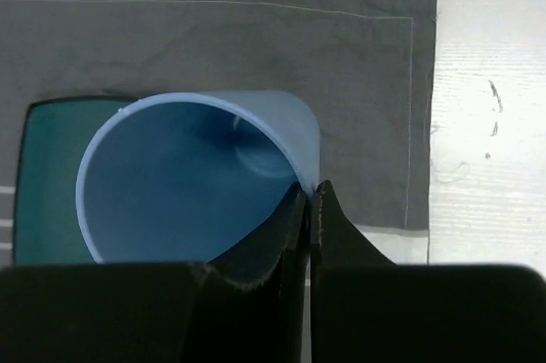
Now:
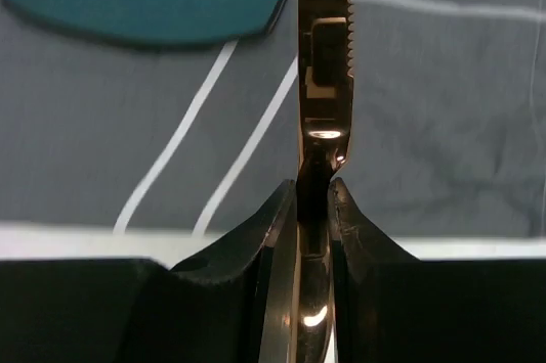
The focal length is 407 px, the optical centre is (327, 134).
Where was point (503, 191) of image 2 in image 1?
out of view
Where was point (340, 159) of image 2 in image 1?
moved
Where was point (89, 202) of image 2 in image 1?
out of view
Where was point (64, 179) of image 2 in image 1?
out of view
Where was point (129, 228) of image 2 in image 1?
out of view
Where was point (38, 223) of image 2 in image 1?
out of view
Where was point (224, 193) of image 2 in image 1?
out of view
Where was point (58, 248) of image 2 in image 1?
out of view
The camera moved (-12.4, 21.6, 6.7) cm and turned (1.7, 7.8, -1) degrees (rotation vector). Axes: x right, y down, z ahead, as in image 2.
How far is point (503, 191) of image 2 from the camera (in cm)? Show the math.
In image 1: out of view, so can't triangulate
Estimated depth ~ 24.7 cm
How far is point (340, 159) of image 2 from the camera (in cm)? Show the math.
In image 1: it moved, so can't triangulate
Estimated depth ~ 14.0 cm
